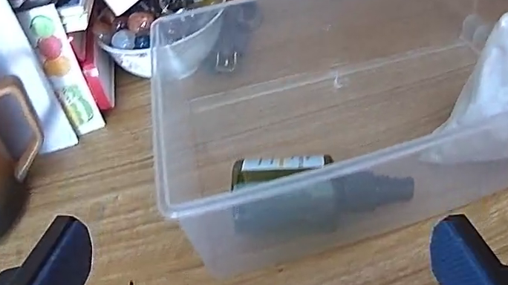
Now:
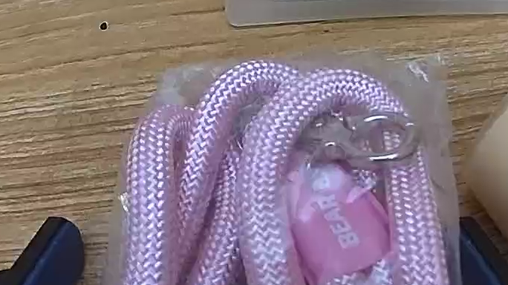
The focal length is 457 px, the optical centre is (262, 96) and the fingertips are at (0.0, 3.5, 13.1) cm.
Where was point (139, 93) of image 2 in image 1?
out of view
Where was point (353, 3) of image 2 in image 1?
[296, 249]
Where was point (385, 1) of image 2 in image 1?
[321, 241]
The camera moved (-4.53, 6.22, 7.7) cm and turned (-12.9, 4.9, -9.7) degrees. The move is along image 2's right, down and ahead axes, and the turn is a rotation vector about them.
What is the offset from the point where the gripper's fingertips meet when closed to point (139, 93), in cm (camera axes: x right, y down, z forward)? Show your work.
In image 1: out of view, so can't triangulate
Depth by eye ≈ 14.6 cm
Right of the camera = (x − centre x) × depth ÷ focal length = (139 − 262) × 14.6 ÷ 457 = -3.9 cm
Down from the camera = (y − centre y) × depth ÷ focal length = (93 − 96) × 14.6 ÷ 457 = -0.1 cm
From the fingertips = (right, down, depth) − fingertips = (-3.9, -0.1, 14.6) − (0.0, 3.5, 13.1) = (-3.9, -3.6, 1.5) cm
If I closed now, would that point be between the fingertips? no
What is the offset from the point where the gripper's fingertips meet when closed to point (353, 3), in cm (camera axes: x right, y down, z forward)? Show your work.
In image 1: (296, 249)
Lens distortion: too large to triangulate
Depth by eye ≈ 16.4 cm
Right of the camera = (x − centre x) × depth ÷ focal length = (353 − 262) × 16.4 ÷ 457 = 3.3 cm
Down from the camera = (y − centre y) × depth ÷ focal length = (3 − 96) × 16.4 ÷ 457 = -3.3 cm
From the fingertips = (right, down, depth) − fingertips = (3.3, -3.3, 16.4) − (0.0, 3.5, 13.1) = (3.3, -6.8, 3.3) cm
If I closed now, would that point be between the fingertips? no
